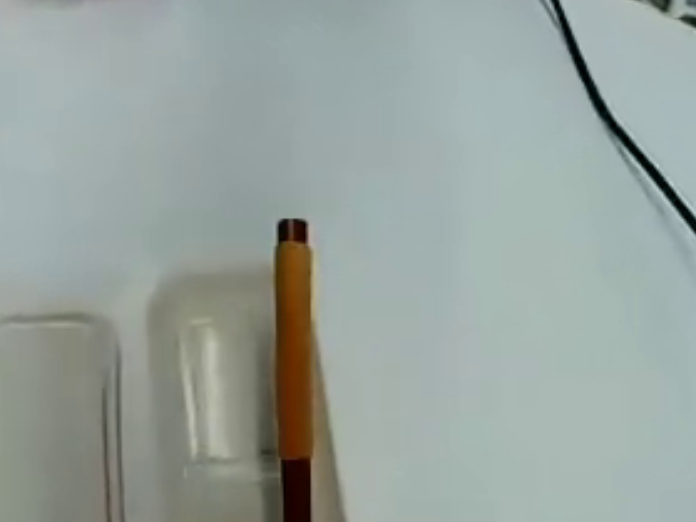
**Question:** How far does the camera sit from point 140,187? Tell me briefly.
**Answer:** Somewhere near 20.1 cm.

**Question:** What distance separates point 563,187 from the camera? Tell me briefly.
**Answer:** 26.4 cm from the camera.

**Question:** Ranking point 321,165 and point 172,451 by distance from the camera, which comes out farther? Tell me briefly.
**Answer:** It would be point 321,165.

